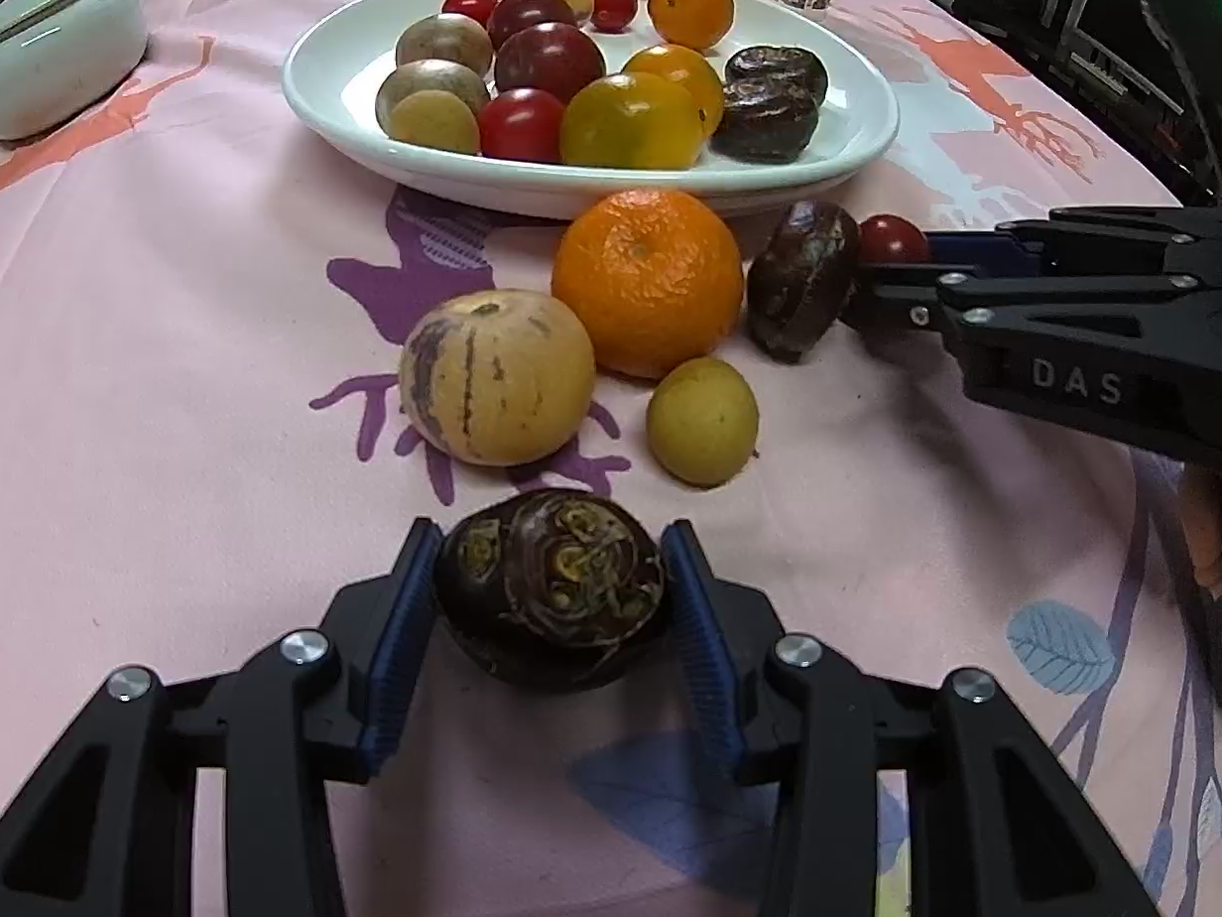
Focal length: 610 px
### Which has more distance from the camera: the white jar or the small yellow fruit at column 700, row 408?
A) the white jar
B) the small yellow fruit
A)

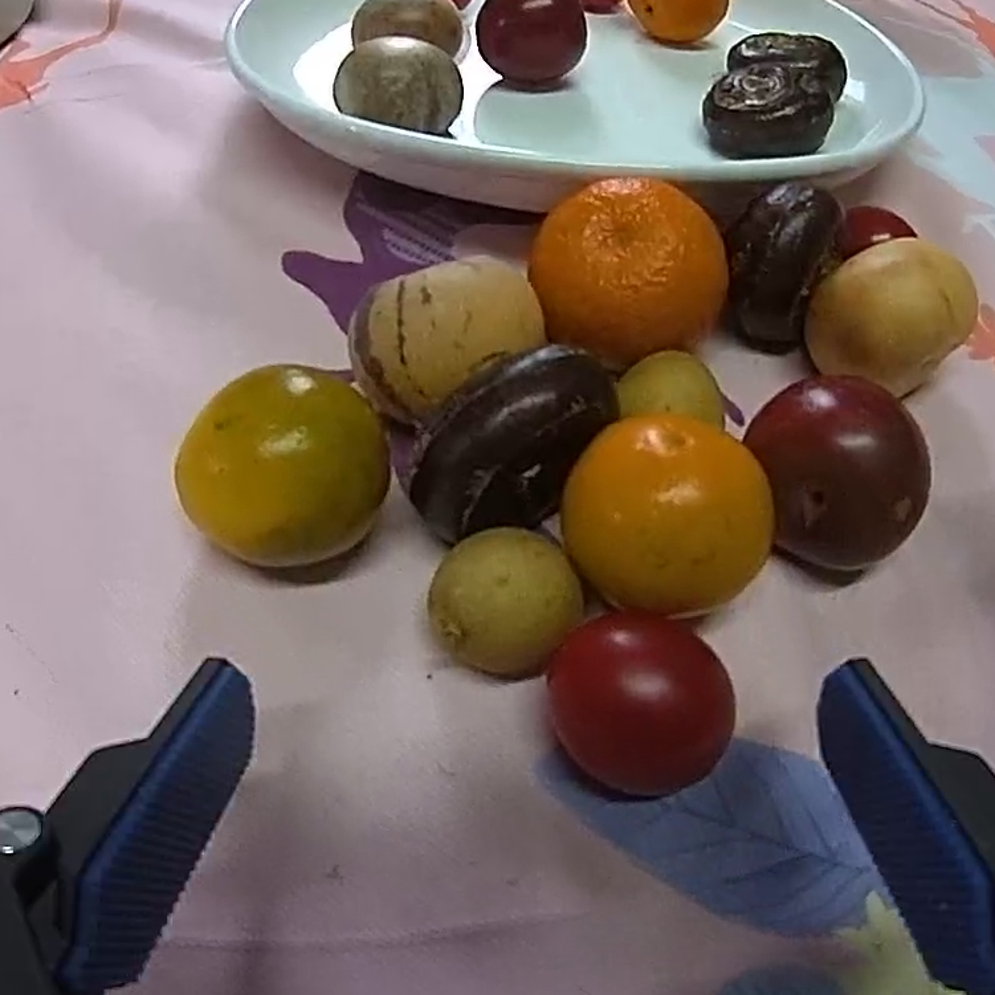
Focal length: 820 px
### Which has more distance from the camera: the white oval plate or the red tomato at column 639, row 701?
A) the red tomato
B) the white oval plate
B)

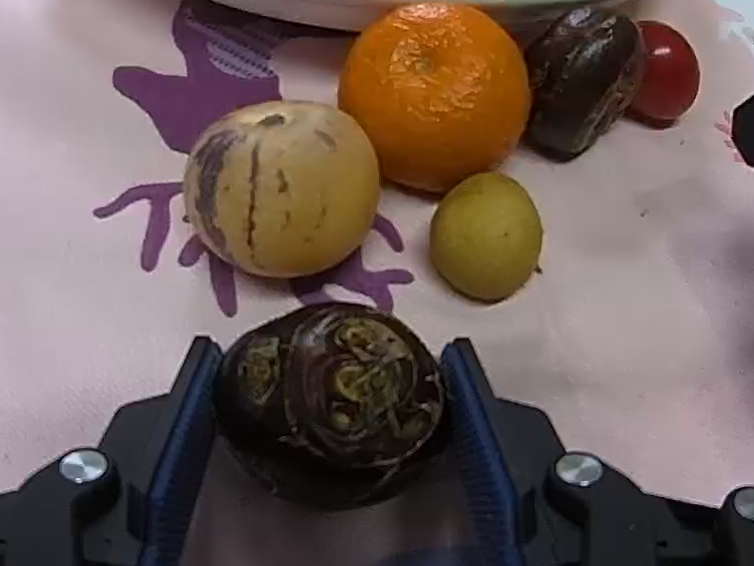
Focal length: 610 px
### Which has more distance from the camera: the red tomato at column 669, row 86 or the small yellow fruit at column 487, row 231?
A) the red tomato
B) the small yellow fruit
A)

